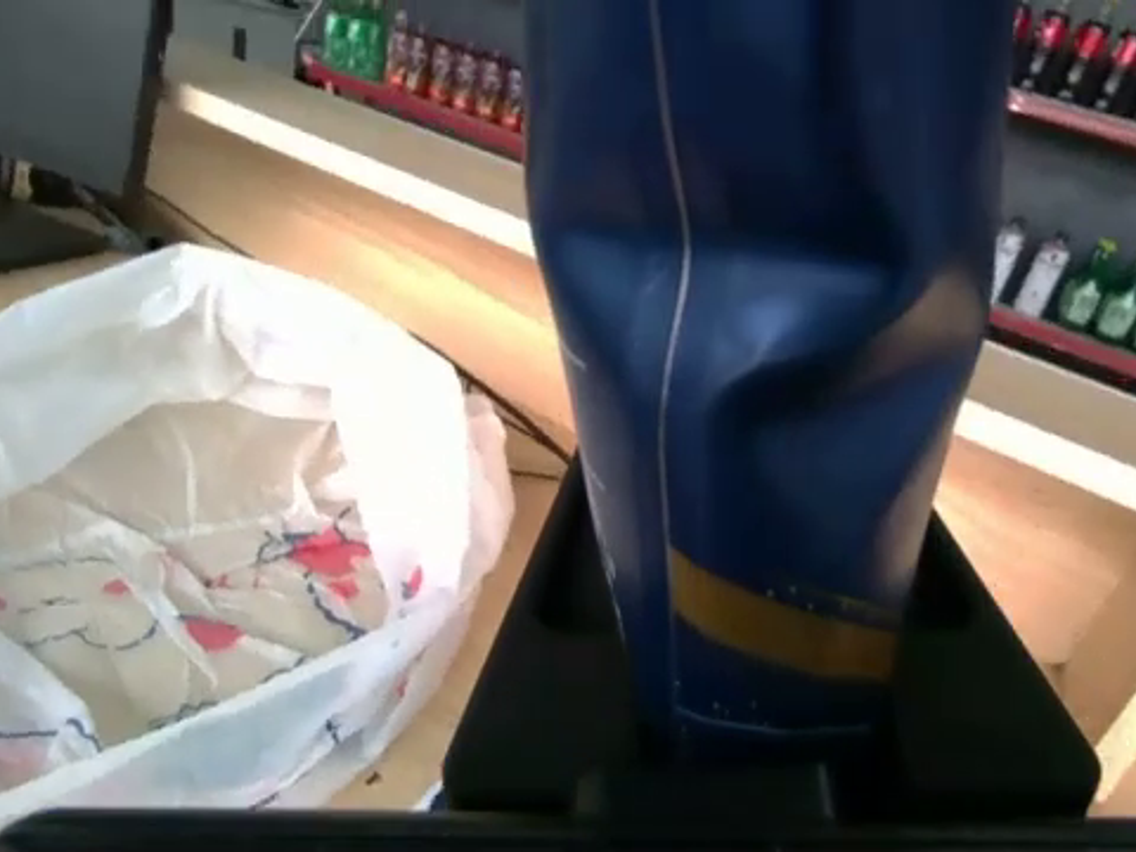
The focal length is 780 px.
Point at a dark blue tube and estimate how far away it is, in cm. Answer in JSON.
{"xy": [770, 131], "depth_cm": 4.5}
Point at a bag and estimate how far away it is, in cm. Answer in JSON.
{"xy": [216, 505], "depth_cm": 43.2}
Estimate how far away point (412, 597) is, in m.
0.379
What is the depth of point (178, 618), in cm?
36.2
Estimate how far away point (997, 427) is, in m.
0.359
